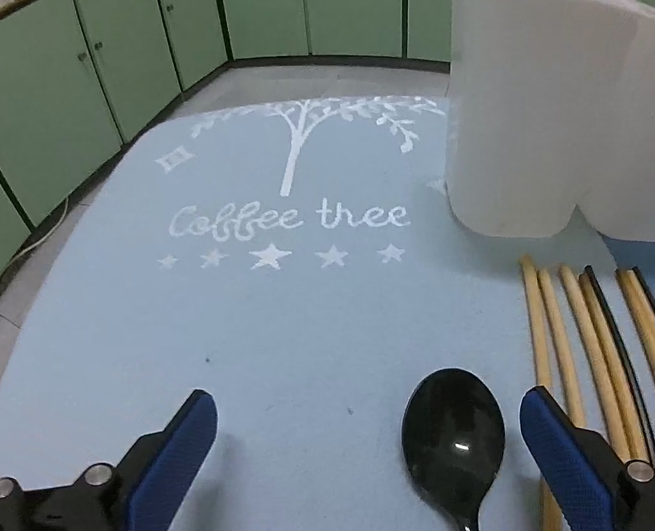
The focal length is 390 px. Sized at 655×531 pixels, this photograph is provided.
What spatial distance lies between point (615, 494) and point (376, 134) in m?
0.241

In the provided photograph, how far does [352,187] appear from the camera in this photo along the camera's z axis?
21.5 centimetres

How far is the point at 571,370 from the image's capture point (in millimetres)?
126

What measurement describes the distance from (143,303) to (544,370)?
0.180 m

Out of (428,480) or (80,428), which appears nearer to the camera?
(428,480)

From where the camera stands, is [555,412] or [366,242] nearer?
[555,412]

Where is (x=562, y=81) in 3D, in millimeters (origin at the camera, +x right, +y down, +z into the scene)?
(84, -69, 113)

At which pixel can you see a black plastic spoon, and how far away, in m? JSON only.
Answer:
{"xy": [455, 436], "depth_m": 0.107}

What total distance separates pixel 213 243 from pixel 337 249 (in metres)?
0.065

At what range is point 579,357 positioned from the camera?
13.3 centimetres

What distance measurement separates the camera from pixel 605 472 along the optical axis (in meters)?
0.059

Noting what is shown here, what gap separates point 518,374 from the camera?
133 millimetres

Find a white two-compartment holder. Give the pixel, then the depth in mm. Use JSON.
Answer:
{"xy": [579, 115], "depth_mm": 123}

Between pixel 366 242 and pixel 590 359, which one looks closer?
pixel 590 359

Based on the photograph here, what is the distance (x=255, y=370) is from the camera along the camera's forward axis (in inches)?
5.82

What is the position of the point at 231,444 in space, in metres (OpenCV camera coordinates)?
(-0.036, 0.064, 0.128)

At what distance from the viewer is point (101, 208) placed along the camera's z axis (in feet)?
0.778

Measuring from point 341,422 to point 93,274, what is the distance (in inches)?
6.38

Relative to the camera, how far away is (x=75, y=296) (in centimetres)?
18.6
